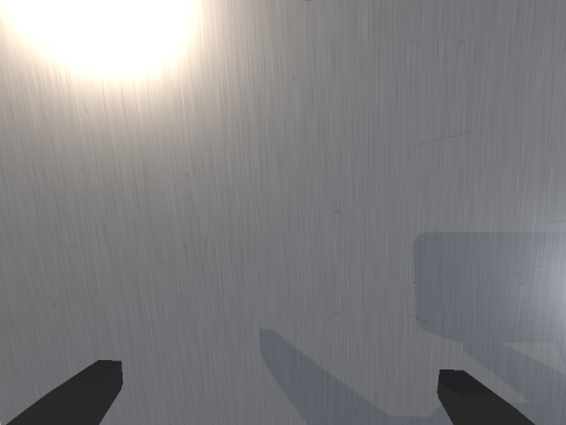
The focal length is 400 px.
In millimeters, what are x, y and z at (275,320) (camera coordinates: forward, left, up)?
(170, 3, -46)

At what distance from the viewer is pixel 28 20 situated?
144 mm

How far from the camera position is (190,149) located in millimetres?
154

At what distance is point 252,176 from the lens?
0.513 ft

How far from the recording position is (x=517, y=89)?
0.488 feet

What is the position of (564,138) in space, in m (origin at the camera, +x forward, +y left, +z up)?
(0.153, -0.106, 0.028)

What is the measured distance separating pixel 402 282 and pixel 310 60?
95mm

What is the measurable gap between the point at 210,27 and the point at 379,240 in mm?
103

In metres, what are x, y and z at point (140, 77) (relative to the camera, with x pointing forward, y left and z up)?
(0.148, 0.053, 0.050)

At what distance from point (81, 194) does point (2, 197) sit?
3.2 centimetres

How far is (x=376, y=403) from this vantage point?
17.9 centimetres

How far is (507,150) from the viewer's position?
154 millimetres

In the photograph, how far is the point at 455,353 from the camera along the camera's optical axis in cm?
17.3

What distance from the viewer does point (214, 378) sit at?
0.579 feet

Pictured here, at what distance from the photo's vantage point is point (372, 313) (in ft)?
0.56

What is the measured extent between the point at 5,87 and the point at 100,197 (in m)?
0.05
